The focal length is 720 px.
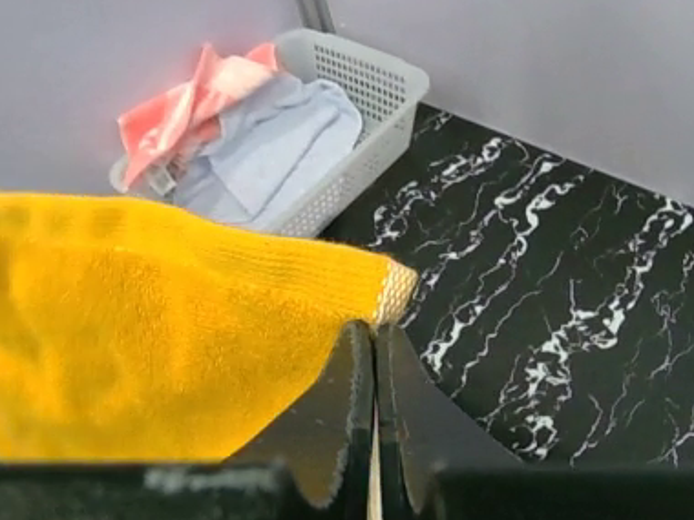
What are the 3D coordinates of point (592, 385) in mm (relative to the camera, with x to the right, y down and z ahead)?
(235, 120, 673)

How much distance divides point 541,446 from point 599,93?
1.247 feet

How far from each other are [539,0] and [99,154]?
1.762 ft

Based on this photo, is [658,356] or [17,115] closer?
[658,356]

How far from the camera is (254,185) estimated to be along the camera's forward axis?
0.919 m

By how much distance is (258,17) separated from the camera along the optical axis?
3.113ft

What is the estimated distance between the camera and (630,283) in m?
0.732

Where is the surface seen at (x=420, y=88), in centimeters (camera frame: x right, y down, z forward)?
(8.9, -20.6, 85.0)

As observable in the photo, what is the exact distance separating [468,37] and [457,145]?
14.1cm

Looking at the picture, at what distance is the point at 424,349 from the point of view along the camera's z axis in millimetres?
743

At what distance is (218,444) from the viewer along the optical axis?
0.183 m

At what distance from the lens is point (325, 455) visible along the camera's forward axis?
0.081 metres

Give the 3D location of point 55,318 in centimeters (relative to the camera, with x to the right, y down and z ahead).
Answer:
(-7.9, 1.6, 19.8)

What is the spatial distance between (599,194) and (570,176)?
0.045m

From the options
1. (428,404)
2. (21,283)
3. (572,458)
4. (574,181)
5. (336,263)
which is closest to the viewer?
(428,404)

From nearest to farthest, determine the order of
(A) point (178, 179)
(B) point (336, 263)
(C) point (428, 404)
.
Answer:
1. (C) point (428, 404)
2. (B) point (336, 263)
3. (A) point (178, 179)

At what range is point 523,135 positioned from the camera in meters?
0.897

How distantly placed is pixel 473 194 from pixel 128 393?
708mm

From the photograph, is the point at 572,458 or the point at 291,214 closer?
the point at 572,458

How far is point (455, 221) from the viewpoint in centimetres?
83.9

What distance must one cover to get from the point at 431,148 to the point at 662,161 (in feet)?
0.944

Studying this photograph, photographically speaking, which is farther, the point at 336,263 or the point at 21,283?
the point at 21,283

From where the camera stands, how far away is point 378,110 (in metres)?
0.958
